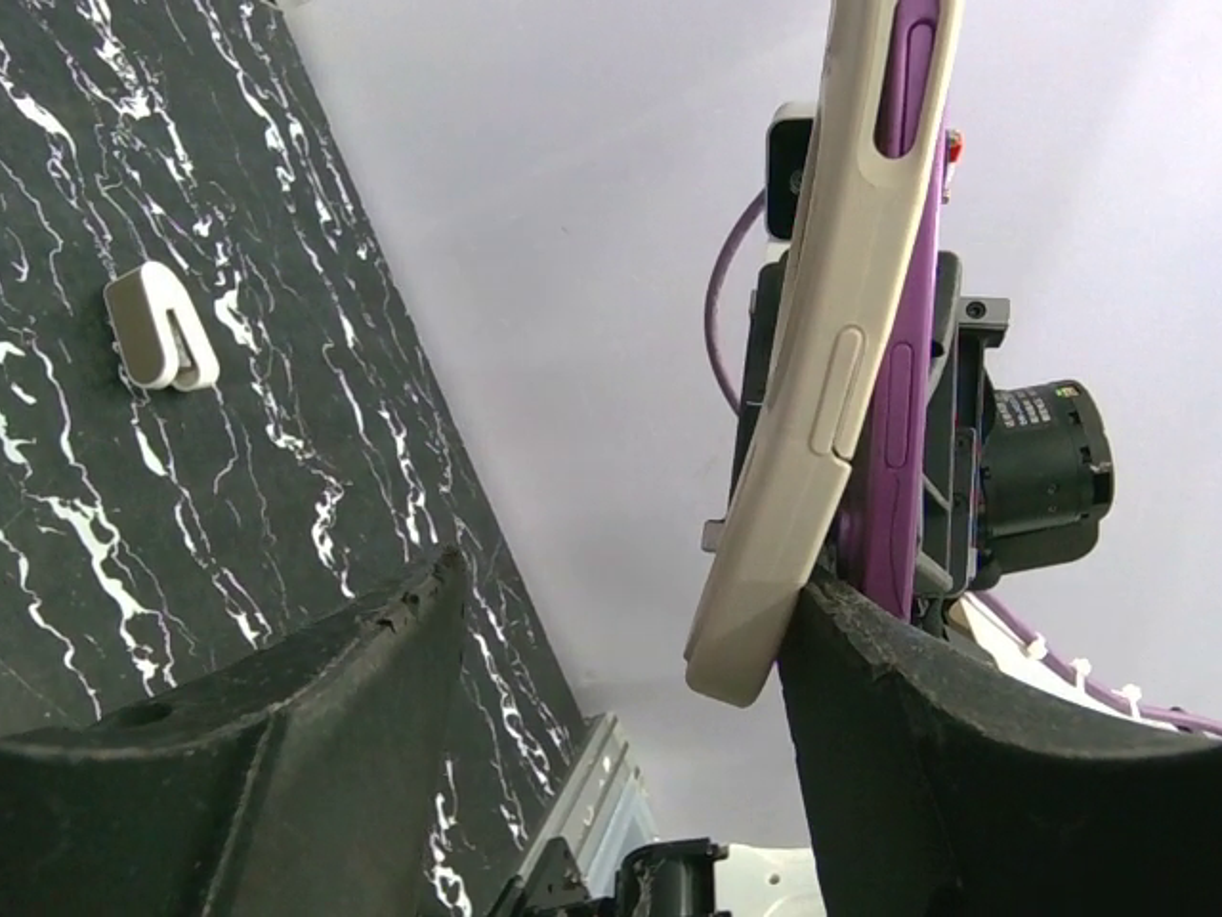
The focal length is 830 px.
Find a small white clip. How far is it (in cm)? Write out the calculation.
Pixel: (165, 344)
Opposite edges: (130, 271), (183, 390)
Span in pixels = √((183 - 130)² + (390 - 271)²) = 130 px
Physical span ≈ 6.4 cm
Distance = focal length × physical span / span in pixels = 830 × 6.4 / 130 = 40.9 cm
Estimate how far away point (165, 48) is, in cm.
54.3
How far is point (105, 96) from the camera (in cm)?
47.6
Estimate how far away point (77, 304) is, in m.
0.41
